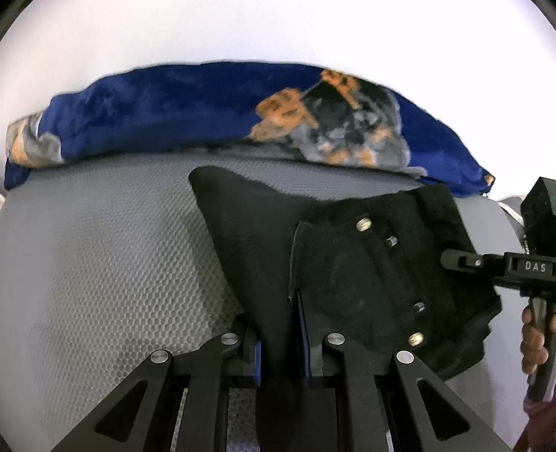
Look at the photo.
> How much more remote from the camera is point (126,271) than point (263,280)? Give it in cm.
5.3 cm.
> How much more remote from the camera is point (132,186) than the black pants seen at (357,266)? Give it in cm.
4.6 cm.
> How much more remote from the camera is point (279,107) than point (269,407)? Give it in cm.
13.8 cm.
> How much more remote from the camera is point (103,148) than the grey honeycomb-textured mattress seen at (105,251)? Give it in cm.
3.1 cm.
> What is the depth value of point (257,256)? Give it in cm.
11.4 cm.
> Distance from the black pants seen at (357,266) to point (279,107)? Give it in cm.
17.7 cm.
